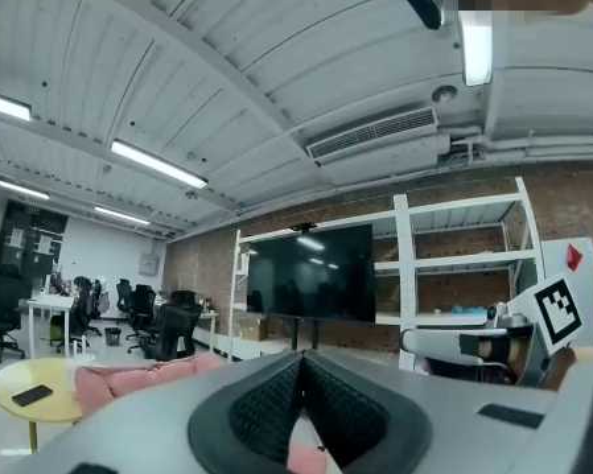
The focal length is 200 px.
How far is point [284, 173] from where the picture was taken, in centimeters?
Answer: 276.2
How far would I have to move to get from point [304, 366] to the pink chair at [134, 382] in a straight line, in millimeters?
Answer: 809
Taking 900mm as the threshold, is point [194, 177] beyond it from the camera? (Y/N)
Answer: Y
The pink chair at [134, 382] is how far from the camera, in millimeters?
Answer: 468
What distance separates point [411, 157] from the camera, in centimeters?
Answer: 181.9
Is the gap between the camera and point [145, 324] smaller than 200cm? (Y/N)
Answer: N
